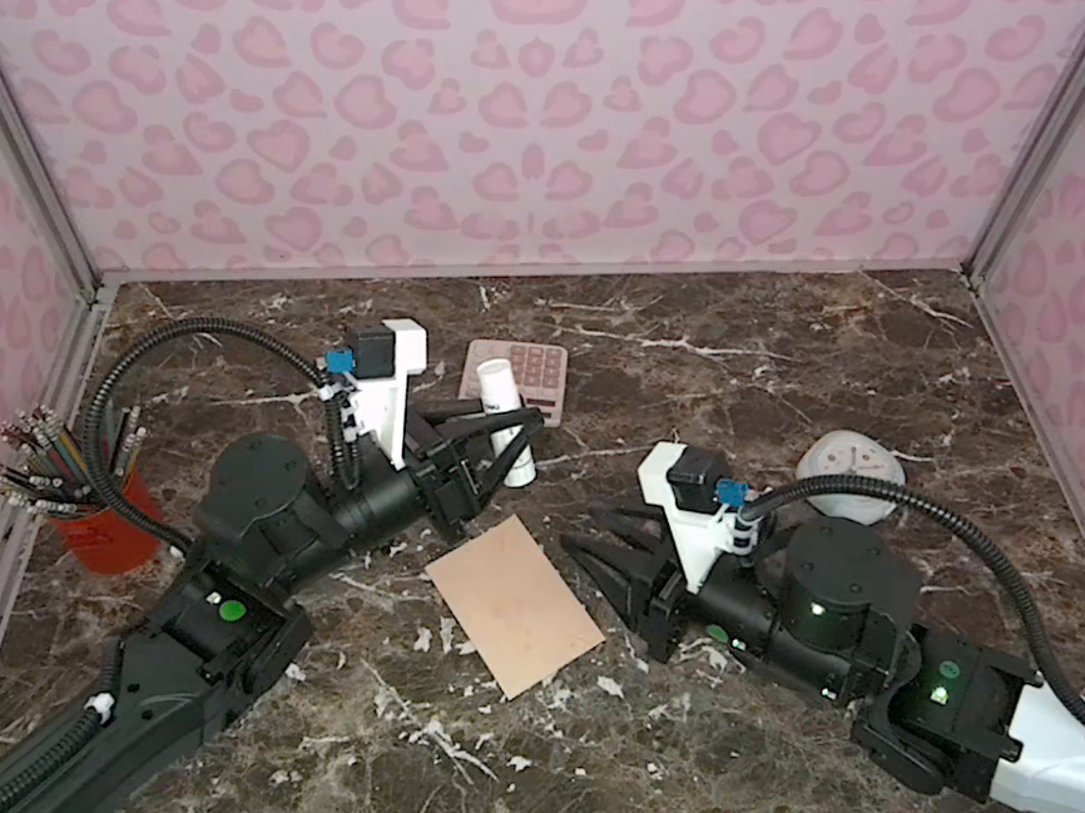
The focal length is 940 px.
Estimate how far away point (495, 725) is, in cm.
86.3
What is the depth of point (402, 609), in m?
0.94
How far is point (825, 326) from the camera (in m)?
1.17
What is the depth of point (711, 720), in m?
0.86
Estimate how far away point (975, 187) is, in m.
1.18
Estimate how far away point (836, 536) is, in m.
0.53
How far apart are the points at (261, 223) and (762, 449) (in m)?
0.68
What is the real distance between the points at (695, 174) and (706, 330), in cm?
19.3
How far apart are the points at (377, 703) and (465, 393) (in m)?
0.35
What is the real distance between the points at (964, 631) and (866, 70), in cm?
60.7
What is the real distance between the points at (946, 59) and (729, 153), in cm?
25.0
